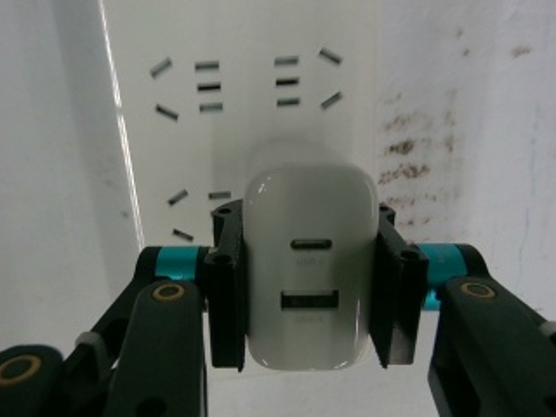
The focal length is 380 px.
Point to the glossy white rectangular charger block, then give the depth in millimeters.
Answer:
[310,261], 88 millimeters

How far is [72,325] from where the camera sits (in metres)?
0.17

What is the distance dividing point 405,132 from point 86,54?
13.1 cm

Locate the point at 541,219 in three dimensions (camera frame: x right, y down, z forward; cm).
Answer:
(12.2, 0.5, 18.1)

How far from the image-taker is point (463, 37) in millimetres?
154

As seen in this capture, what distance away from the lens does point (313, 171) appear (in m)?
0.08

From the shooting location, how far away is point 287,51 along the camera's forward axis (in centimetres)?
12.0

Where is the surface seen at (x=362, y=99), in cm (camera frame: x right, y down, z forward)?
(2.8, -3.6, 12.7)

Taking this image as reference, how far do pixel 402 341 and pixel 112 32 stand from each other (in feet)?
0.38

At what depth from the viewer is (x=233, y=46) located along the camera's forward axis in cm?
11.7

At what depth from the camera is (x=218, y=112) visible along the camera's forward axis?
122 mm

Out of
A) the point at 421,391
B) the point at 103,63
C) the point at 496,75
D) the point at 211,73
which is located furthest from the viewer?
the point at 421,391

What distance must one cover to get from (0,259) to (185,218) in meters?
0.09

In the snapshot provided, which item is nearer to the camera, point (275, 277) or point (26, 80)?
point (275, 277)

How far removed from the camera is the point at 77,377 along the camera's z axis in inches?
2.30

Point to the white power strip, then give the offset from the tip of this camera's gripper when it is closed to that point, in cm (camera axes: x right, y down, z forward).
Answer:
(240, 86), offset (-1.5, -4.6, 0.8)

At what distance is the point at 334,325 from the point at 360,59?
3.30 inches

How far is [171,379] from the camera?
50 mm

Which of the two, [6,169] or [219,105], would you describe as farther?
[6,169]
